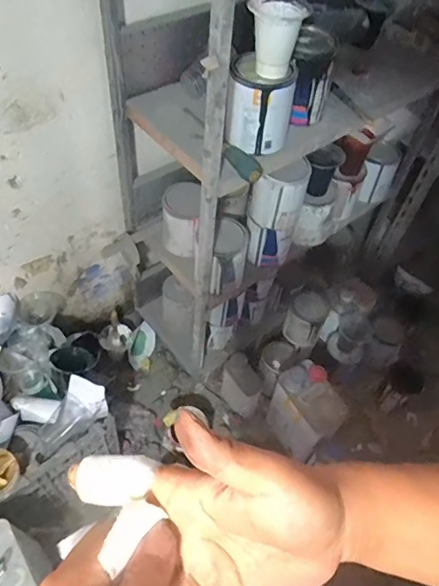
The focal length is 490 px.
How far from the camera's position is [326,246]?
148.7cm

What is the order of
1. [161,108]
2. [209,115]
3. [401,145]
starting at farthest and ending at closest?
[401,145], [161,108], [209,115]

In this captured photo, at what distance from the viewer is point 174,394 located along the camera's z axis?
1.461m

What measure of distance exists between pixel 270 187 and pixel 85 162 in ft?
1.314

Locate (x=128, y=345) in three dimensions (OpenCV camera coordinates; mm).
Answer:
(-274, 158, 1492)

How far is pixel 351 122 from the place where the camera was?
968mm

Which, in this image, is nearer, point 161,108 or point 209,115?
point 209,115

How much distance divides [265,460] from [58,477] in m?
1.003

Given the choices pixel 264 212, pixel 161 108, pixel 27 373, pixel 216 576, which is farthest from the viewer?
pixel 27 373

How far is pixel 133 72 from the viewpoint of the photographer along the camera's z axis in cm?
87.7

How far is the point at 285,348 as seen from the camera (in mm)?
1476

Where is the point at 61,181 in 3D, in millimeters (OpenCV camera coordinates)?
(-335, -237, 1041)

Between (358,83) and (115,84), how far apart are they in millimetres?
475

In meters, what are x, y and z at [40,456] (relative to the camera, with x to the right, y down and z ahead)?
(-0.376, 0.343, 1.048)

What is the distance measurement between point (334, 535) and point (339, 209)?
3.510 feet

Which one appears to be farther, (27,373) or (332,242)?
(332,242)

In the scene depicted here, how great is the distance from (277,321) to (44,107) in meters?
0.857

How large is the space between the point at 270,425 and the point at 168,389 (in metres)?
0.314

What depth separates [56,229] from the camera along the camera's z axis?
114.6 cm

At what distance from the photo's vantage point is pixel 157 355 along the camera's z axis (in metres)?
1.507

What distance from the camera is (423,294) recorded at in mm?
1709

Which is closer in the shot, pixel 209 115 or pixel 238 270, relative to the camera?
pixel 209 115

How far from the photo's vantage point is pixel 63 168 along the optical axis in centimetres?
101.8
